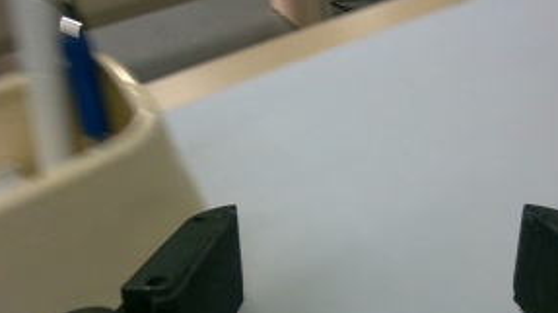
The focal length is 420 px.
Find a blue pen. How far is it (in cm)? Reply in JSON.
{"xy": [82, 65], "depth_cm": 16.1}
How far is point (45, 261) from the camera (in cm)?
13.0
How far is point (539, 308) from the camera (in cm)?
9.3
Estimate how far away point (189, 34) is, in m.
1.979
